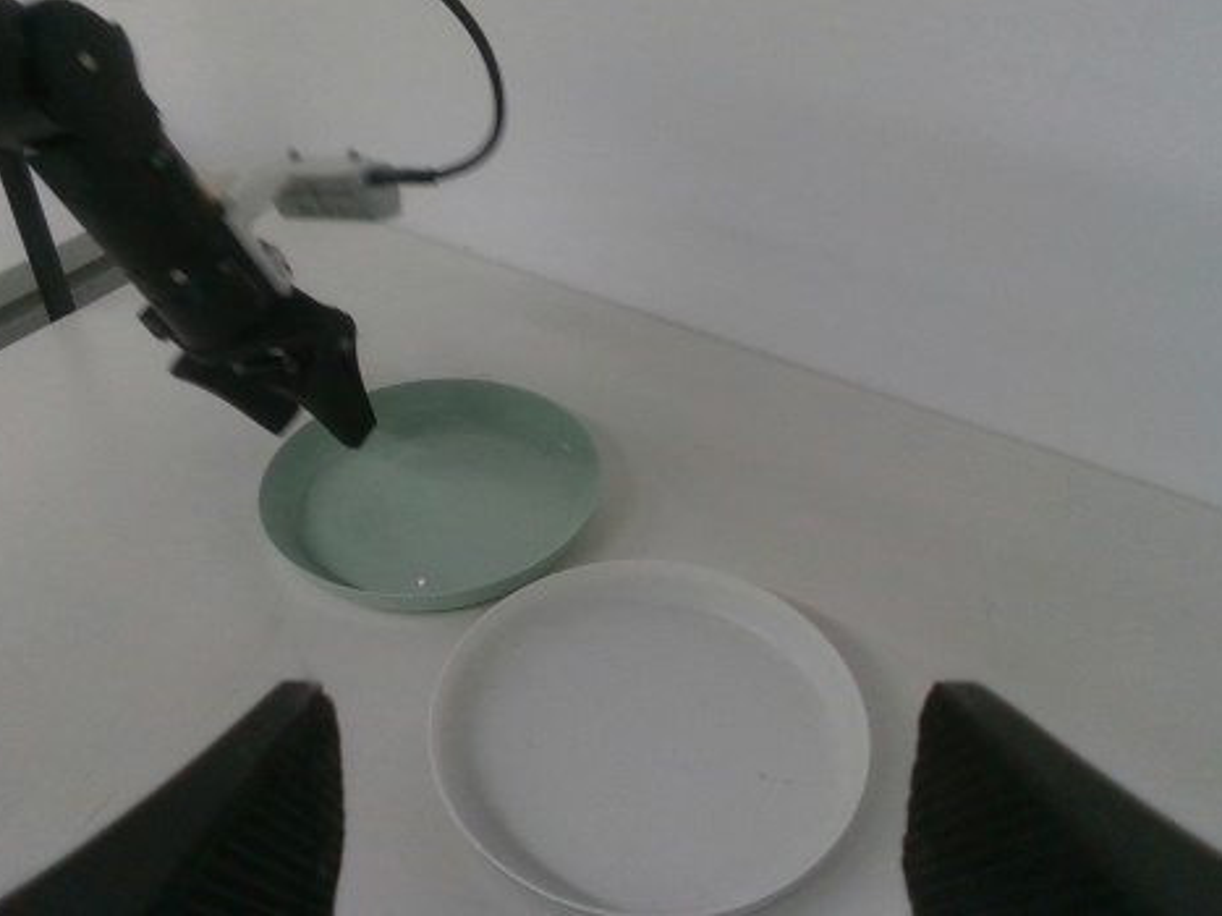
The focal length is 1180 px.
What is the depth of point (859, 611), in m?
0.569
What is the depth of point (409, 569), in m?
0.608
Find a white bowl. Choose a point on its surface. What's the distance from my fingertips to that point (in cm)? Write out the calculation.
Where the fingertips would meet: at (623, 770), depth ~ 11.9 cm
White bowl: at (652, 734), depth ~ 51.9 cm
Ahead = object depth - fingertip depth = 51.9 - 11.9 = 40.0 cm
Right of the fingertips ~ 3.8 cm
Down from the fingertips ~ 9.2 cm
Straight-line distance = sqrt(ahead**2 + right**2 + down**2) = sqrt(40.0**2 + 3.8**2 + 9.2**2) = 41.2 cm
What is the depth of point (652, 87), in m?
0.701
